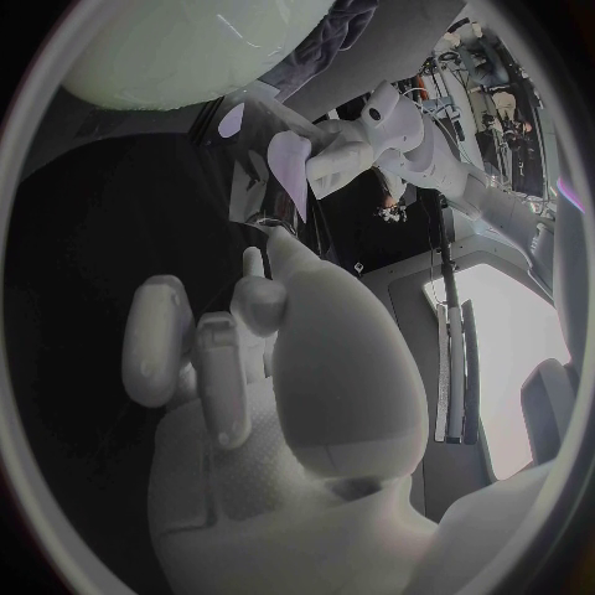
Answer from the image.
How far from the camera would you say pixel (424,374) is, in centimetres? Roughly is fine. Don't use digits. One hundred fifteen centimetres
